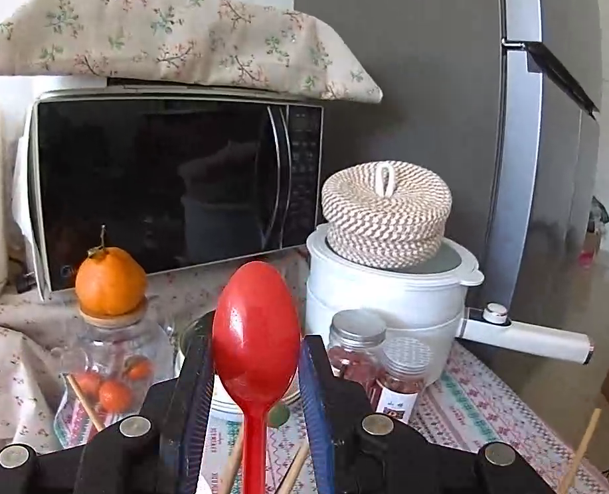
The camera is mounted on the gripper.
Is the surface at (283, 204) nearer to the camera than the glossy red plastic spoon seen at (254, 380), or the other way round?
The glossy red plastic spoon seen at (254, 380)

Ranking the surface at (180, 195) and the surface at (119, 344) by distance from the camera, which comes out farther?
The surface at (180, 195)

Find the real distance, not the image one, between the surface at (180, 195) and the glossy red plastic spoon seen at (254, 380).
About 46.3cm

How much distance separates the camera from the surface at (265, 254)?
About 71.3cm

what depth is the surface at (545, 4) at
About 50.9cm

Depth reading at the surface at (435, 363)?
About 51.4cm

The surface at (352, 205) is how far from the camera?
About 44.9cm

What is the Euclidean distance between the surface at (283, 204) and the surface at (265, 254)?
About 10.5cm

